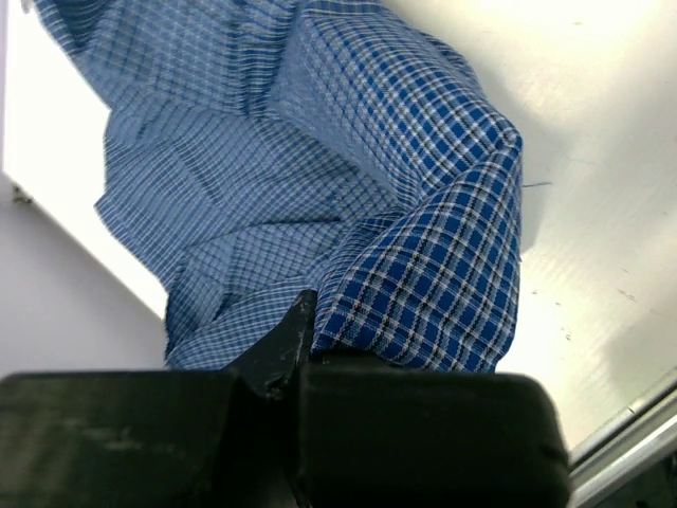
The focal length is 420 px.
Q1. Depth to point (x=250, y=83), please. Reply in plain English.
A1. The depth is 299 millimetres.

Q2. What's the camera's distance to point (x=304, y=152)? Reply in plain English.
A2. Approximately 320 millimetres.

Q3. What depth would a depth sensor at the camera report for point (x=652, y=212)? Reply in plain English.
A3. It's 234 millimetres away.

